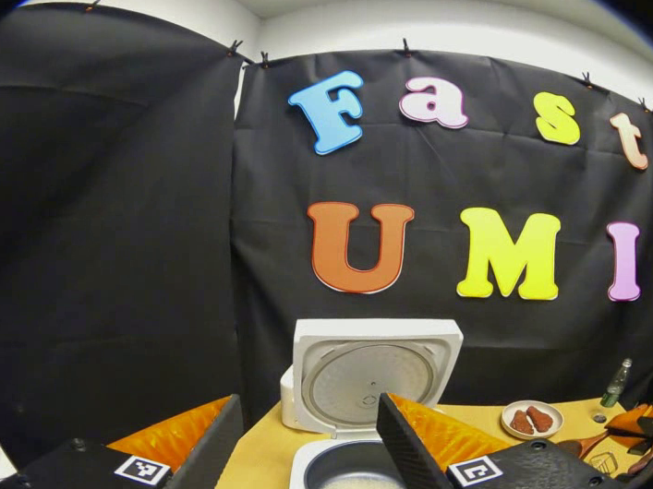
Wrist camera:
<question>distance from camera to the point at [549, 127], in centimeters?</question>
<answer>66.6</answer>
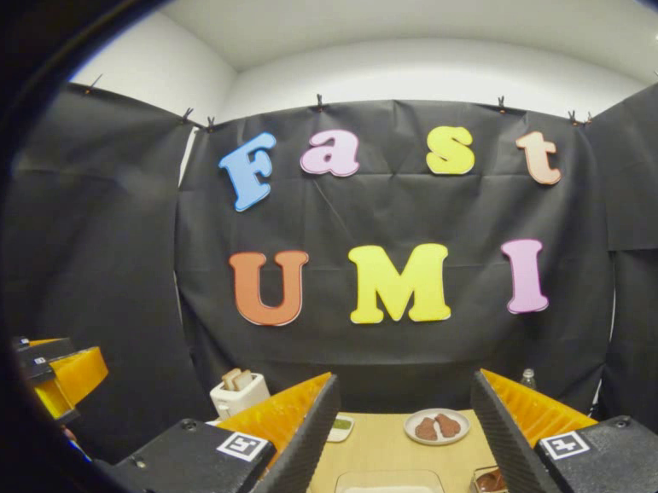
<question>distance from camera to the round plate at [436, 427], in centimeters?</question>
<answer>60.7</answer>
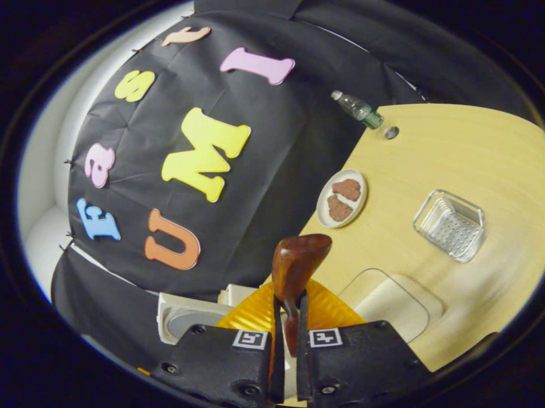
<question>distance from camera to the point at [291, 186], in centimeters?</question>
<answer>71.9</answer>
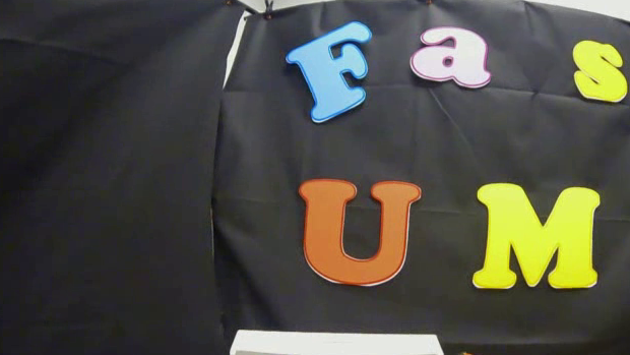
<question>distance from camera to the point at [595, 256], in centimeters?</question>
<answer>53.0</answer>
